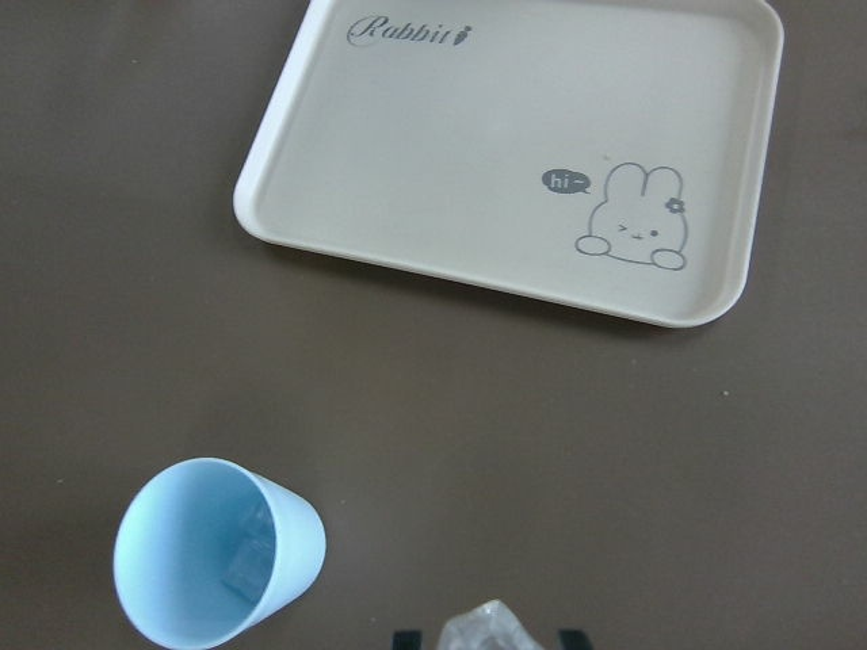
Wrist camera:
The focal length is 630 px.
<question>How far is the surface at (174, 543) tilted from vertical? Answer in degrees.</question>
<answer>around 8 deg</answer>
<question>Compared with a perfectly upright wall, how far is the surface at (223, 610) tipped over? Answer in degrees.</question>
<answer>around 3 deg</answer>
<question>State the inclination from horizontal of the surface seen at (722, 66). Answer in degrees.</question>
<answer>around 1 deg</answer>
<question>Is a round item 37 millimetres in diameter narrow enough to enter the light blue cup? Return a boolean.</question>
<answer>true</answer>
